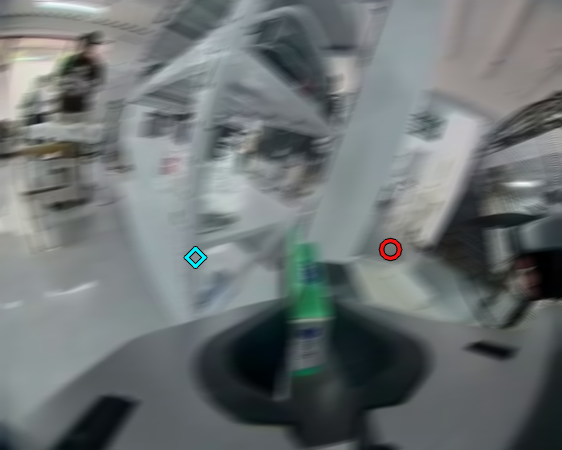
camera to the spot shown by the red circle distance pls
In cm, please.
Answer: about 185cm
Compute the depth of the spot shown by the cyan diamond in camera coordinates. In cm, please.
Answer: about 34cm
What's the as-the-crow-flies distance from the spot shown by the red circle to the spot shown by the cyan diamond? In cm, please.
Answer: about 221cm
